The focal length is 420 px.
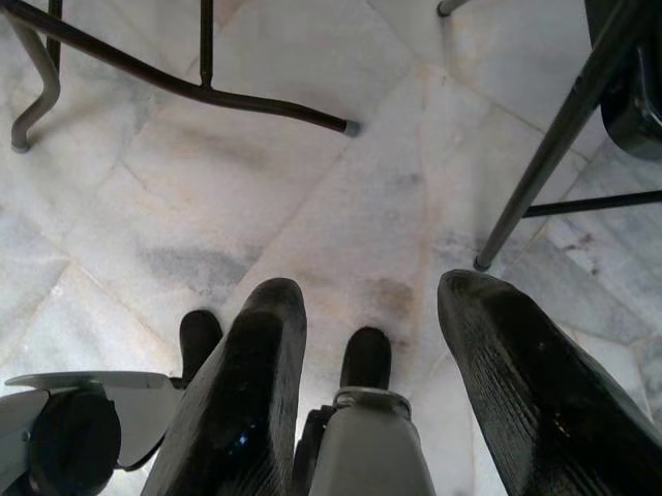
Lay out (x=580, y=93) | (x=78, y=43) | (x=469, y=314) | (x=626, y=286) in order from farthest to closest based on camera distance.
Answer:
(x=626, y=286) → (x=78, y=43) → (x=580, y=93) → (x=469, y=314)

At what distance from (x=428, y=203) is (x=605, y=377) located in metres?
0.61

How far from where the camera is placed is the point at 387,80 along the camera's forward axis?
2.250 ft

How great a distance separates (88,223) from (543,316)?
0.80m

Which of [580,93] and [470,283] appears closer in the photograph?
[470,283]

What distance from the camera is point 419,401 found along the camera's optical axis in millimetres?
631

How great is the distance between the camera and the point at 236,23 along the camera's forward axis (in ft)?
2.38

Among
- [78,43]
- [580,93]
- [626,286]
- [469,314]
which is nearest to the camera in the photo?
[469,314]

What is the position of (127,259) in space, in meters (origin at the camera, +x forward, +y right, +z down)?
(0.706, -0.348, 0.024)

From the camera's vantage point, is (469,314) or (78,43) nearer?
(469,314)

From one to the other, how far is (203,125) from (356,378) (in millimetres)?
486

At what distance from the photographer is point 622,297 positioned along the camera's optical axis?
62.7 centimetres

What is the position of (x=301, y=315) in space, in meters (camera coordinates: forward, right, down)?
(0.096, -0.007, 0.016)

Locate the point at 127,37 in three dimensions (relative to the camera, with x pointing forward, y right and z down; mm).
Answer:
(751, -371, -378)

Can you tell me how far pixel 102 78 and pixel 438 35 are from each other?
59.6 centimetres

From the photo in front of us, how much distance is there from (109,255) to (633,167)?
2.816 ft

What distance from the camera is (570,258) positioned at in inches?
25.13

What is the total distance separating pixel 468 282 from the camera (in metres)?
0.09

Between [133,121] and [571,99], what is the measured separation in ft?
2.25

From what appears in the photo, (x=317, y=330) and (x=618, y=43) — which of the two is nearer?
(x=618, y=43)

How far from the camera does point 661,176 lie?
2.064 feet

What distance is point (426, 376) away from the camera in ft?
2.08

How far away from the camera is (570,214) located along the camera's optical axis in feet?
2.10
